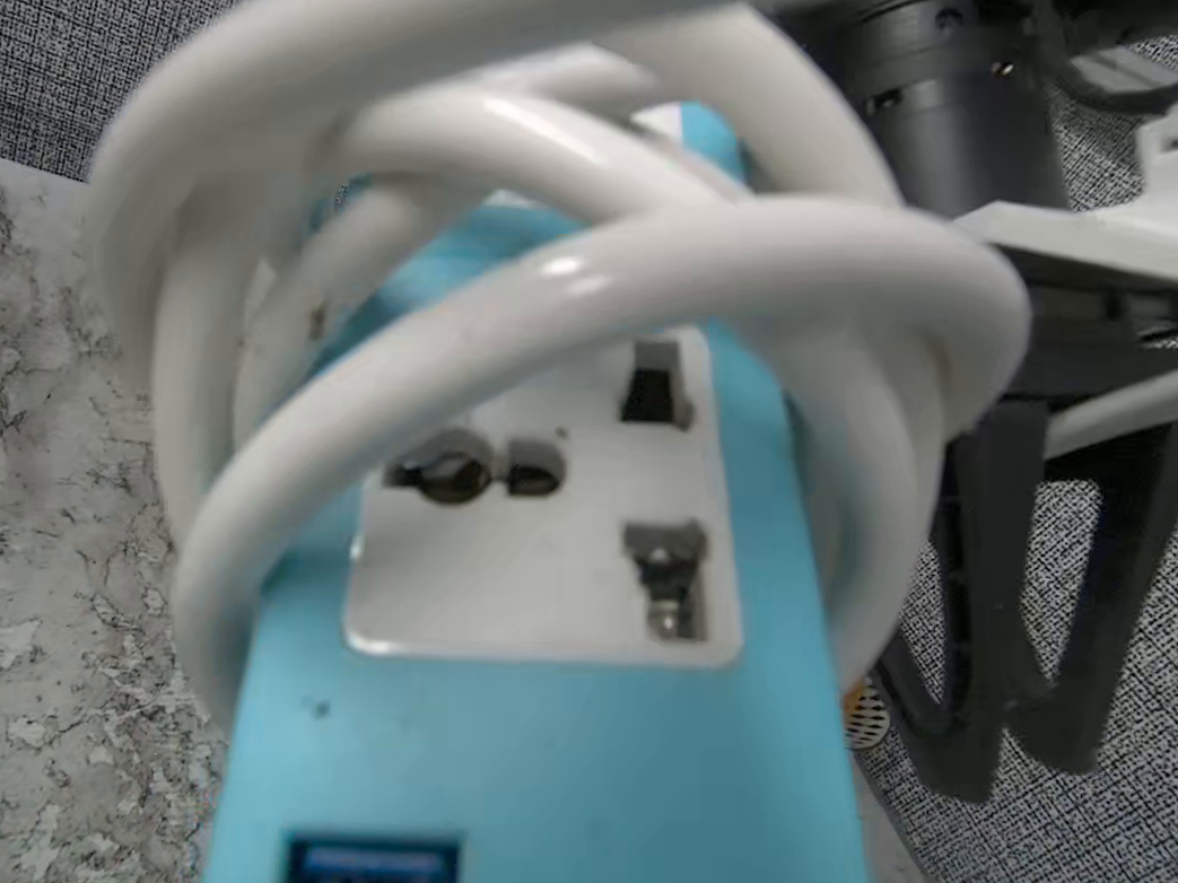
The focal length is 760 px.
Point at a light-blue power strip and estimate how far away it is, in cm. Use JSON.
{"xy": [537, 877], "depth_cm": 5.8}
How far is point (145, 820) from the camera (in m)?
0.336
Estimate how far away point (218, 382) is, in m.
0.071
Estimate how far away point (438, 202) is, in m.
0.068
